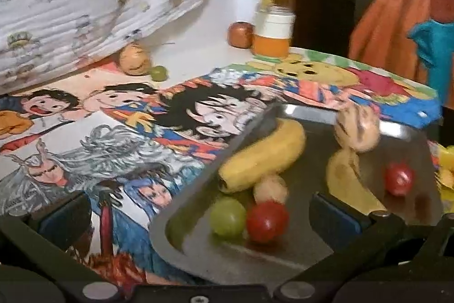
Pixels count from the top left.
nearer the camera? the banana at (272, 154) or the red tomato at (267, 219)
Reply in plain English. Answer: Looking at the banana at (272, 154) and the red tomato at (267, 219), the camera sits closer to the red tomato.
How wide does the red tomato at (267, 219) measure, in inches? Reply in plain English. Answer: Width-wise, the red tomato at (267, 219) comes in at 1.2 in.
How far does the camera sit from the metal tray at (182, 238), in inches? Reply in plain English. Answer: The distance from the camera to the metal tray at (182, 238) is 8.6 in.
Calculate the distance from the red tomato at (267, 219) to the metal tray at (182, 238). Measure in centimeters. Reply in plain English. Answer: The vector from the red tomato at (267, 219) to the metal tray at (182, 238) has a length of 5.9 cm.
